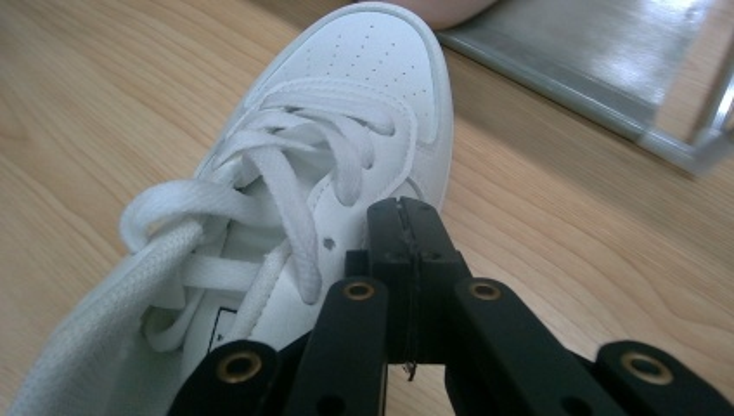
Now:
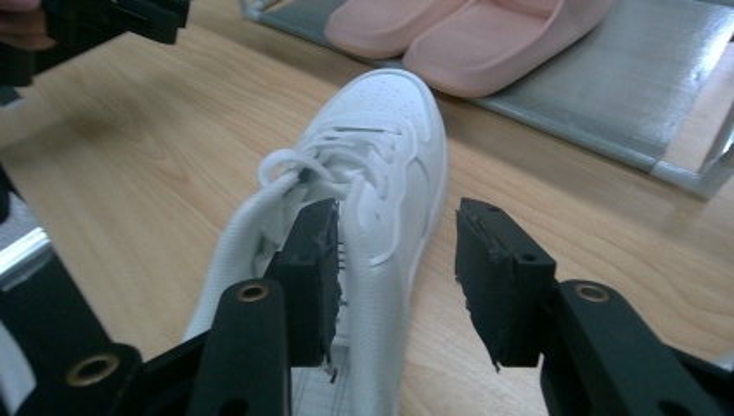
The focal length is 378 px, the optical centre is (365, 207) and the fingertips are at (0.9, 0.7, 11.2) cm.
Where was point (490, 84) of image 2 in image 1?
[454, 12]
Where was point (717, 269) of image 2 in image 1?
[702, 267]
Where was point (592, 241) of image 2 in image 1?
[568, 232]
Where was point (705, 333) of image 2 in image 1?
[686, 348]
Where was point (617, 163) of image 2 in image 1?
[600, 128]
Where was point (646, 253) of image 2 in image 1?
[627, 248]
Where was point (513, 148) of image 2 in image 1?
[478, 102]
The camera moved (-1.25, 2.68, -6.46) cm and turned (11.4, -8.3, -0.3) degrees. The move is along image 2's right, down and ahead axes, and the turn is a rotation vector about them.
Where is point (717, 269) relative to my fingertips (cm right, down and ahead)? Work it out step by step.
Same point in image 1: (702, 267)
Lens distortion: small
Corrected for the turn = (702, 267) rotated by (-11.4, 8.3, 0.3) degrees = (842, 368)
Shift in x = 842 − 717 = 125 px
Pixels from centre = 842 − 365 = 477 px
Depth = (focal length × move right − pixels from centre × move ahead) / shift = (378 × (-1.25) − 477 × (-6.46)) / 125 = (-472.5 − (-3081.42)) / 125 = 2608.92 / 125 = 20.9 cm
Right of the camera ≈ 19.7 cm
Down from the camera ≈ 3.5 cm
From the fingertips = (right, down, depth) − fingertips = (19.7, 3.5, 20.9) − (0.9, 0.7, 11.2) = (18.8, 2.8, 9.7) cm
Between the fingers? no
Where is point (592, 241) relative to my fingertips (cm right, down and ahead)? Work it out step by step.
Same point in image 1: (568, 232)
Lens distortion: small
Corrected for the turn = (568, 232) rotated by (-11.4, 8.3, 0.3) degrees = (654, 318)
Shift in y = 318 − 241 = 77 px
Pixels from centre = 318 − 207 = 111 px
Depth = (focal length × move down − pixels from centre × move ahead) / shift = (378 × 2.68 − 111 × (-6.46)) / 77 = (1013.04 − (-717.06)) / 77 = 1730.1 / 77 = 22.5 cm
Right of the camera = (x − centre x) × depth / focal length = (592 − 365) × 22.5 / 378 = 13.5 cm
Down from the camera = (y − centre y) × depth / focal length = (241 − 207) × 22.5 / 378 = 2.0 cm
From the fingertips = (right, down, depth) − fingertips = (13.5, 2.0, 22.5) − (0.9, 0.7, 11.2) = (12.6, 1.3, 11.3) cm
Between the fingers? no
